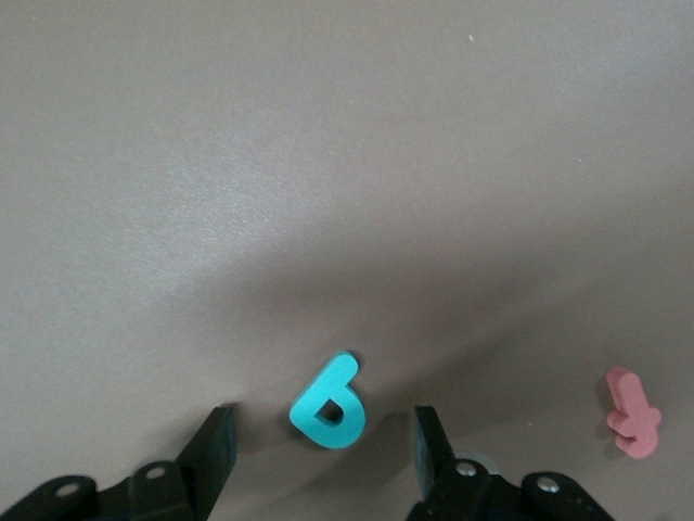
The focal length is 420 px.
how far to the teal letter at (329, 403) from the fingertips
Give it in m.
0.014 m.
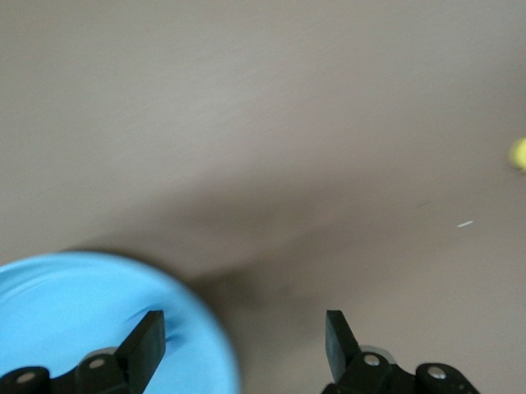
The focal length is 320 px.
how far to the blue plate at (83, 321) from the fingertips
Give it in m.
0.121 m.
